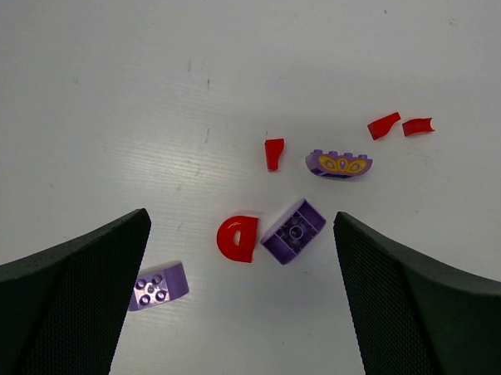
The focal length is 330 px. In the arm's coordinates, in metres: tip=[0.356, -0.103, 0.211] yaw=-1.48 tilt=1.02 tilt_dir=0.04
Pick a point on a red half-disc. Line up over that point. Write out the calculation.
Red half-disc: pixel (237, 238)
Spot straight below the gripper: (235, 219)
Gap right in the picture ≈ 0.001 m
Gap up in the picture ≈ -0.020 m
Picture right, in the arm's axes = (cos(yaw), sin(yaw)) = (cos(-1.48), sin(-1.48)) = (0.091, -0.996)
Picture up, in the arm's axes = (-sin(yaw), cos(yaw)) = (0.996, 0.091)
Move = gap right × picture right + gap up × picture up = 0.001 × (0.091, -0.996) + (-0.020) × (0.996, 0.091) = (-0.020, -0.003) m
Target = tip + move = (0.356, -0.103) + (-0.020, -0.003) = (0.336, -0.106) m
Length of the move = √((-0.020)² + (-0.003)²) = 0.02022 m
Lined up before moving (within 0.02 m)? 0.02022 ≥ 0.02, so no
